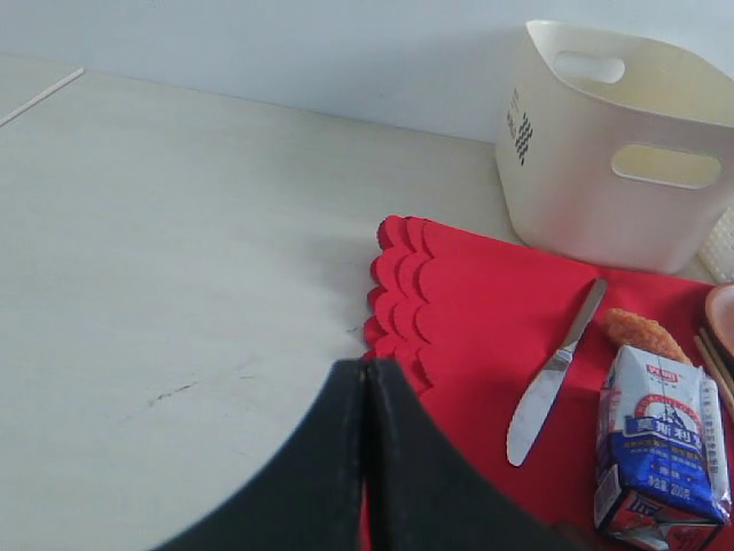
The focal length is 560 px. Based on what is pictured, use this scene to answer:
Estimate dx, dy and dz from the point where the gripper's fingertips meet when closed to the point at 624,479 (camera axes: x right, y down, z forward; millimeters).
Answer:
(118, 74, 143)

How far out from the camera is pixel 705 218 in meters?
0.443

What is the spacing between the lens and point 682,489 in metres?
0.253

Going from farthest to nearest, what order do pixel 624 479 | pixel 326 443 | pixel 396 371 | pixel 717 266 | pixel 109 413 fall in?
pixel 717 266 → pixel 109 413 → pixel 624 479 → pixel 396 371 → pixel 326 443

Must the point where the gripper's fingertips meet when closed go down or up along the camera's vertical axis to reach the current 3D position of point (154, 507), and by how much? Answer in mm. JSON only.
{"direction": "down", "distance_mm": 92}

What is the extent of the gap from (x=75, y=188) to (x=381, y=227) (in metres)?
0.259

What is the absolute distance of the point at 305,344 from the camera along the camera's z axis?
1.222 feet

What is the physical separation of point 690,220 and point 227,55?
0.500 m

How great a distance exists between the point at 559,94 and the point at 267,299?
0.272 m

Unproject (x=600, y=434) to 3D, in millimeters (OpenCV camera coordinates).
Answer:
(130, 102, 315)

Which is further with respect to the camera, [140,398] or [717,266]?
[717,266]

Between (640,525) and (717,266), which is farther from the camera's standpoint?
(717,266)

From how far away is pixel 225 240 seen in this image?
451 millimetres

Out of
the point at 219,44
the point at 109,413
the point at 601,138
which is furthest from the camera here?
the point at 219,44

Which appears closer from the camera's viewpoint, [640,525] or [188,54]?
[640,525]

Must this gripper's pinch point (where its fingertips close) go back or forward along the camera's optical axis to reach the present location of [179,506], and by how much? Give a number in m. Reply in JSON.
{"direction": "forward", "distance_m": 0.157}

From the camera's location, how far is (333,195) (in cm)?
53.1

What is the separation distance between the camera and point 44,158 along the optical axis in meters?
0.508

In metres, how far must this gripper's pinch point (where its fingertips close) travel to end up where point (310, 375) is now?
0.239

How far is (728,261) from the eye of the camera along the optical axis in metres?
0.503

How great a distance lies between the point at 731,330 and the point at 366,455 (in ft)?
1.364

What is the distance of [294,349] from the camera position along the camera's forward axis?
367 mm

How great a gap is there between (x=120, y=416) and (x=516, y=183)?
386mm

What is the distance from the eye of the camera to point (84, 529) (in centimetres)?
26.2

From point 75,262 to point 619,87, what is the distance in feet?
1.873

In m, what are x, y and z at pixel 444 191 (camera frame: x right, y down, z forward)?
(0.081, -0.060, 0.572)

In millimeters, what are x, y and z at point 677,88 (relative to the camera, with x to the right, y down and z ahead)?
(320, -165, 585)
